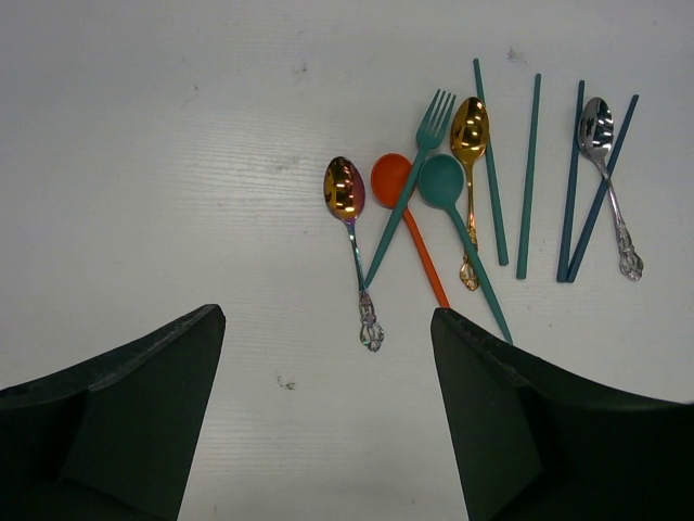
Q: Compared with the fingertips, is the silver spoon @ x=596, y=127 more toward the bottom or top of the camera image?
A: The silver spoon @ x=596, y=127 is nearer the top of the camera image than the fingertips.
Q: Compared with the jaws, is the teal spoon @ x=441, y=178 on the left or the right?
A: Right, I think.
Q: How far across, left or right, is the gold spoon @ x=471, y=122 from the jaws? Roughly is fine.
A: My estimate is 112 millimeters to the right.
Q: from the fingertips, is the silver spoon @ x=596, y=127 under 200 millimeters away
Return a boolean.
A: false
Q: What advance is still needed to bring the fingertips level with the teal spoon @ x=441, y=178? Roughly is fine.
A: Around 205 millimeters forward.
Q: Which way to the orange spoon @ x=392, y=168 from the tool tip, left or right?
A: Right, I think.
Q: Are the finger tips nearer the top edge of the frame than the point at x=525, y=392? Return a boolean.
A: True.
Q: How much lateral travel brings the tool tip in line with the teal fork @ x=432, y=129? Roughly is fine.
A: Just about 81 millimeters to the right.
